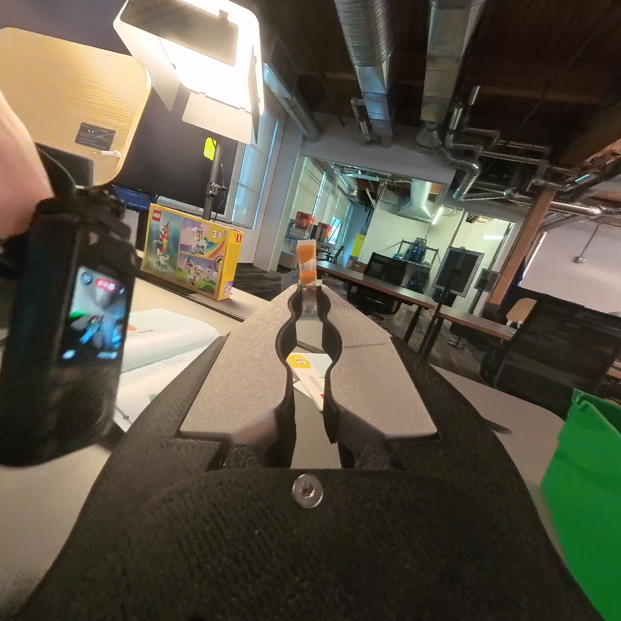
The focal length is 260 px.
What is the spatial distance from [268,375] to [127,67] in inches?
26.15

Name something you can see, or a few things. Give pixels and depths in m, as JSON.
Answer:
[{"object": "table", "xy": [50, 504], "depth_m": 0.135}, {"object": "green bin", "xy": [588, 504], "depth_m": 0.184}, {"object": "yellow lego box", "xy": [191, 255], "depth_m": 0.513}, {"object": "open instruction booklet", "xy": [161, 346], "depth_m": 0.284}]

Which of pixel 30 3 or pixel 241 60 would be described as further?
pixel 30 3

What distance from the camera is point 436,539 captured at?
4.4 centimetres

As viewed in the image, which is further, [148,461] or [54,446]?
[54,446]

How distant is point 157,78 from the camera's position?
0.563 m

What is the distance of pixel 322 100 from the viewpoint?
4.435 meters

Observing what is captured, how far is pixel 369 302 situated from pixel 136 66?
268.2 cm

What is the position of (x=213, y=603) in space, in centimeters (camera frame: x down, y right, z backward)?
(4.3, -1.4, -3.8)

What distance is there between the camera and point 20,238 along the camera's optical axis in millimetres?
118

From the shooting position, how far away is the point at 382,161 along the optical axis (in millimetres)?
4618

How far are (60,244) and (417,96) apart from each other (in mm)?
4950

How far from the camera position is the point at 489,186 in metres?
4.591

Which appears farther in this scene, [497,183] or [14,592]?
[497,183]

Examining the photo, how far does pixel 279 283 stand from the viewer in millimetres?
4799

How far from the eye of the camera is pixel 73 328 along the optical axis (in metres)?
0.113

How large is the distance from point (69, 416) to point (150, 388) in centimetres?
11.1

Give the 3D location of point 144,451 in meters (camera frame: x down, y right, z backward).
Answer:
(0.033, -0.039, -0.061)
